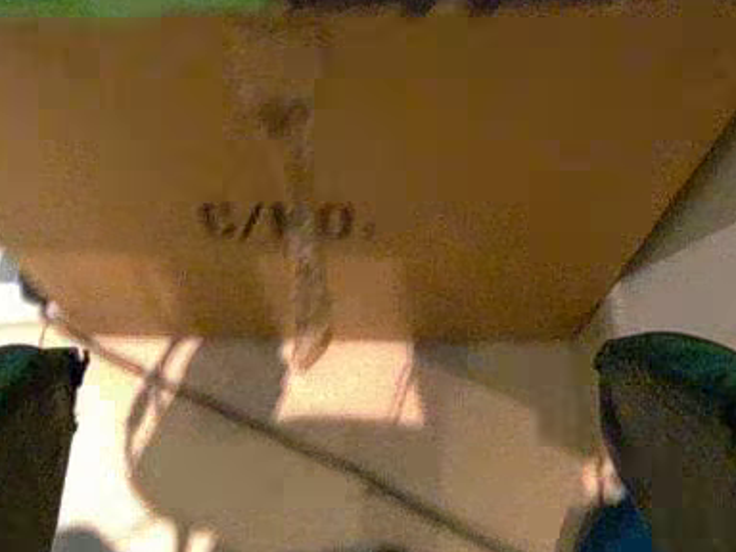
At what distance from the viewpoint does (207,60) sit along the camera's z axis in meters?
0.392

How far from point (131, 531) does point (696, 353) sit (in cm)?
66.9

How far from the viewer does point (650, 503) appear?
9.5cm

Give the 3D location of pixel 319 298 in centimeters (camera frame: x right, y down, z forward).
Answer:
(-4.2, 1.8, 65.7)

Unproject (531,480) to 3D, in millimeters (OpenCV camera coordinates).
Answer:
(144, 181, 704)

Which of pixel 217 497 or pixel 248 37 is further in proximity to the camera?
pixel 217 497

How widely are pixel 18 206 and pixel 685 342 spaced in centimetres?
51.9

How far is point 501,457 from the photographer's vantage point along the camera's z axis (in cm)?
70.9

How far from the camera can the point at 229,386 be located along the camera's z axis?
727 millimetres

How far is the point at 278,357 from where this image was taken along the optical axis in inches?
29.09

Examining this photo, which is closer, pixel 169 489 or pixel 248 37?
pixel 248 37

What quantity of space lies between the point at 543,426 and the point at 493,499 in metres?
0.082

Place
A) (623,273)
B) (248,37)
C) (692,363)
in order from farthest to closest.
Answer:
(623,273) > (248,37) > (692,363)

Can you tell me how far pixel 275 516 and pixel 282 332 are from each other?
168 mm

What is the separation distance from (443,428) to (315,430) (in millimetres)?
117

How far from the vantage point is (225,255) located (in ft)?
1.894

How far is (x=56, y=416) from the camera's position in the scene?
91 millimetres

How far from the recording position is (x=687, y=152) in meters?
0.480

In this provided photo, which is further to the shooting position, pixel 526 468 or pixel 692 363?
pixel 526 468

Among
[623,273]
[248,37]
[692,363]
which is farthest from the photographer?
[623,273]

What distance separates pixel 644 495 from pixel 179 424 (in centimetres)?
66.1

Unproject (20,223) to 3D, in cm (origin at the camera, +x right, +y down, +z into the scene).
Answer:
(-25.5, -3.9, 54.4)

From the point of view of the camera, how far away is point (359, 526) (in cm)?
68.0
